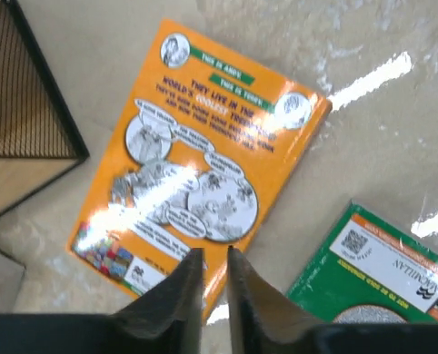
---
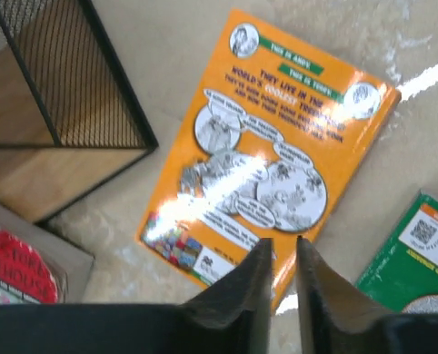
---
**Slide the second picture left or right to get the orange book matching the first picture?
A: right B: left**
B

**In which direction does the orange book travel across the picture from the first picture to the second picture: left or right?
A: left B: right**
B

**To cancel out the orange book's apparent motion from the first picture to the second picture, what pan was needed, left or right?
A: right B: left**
A

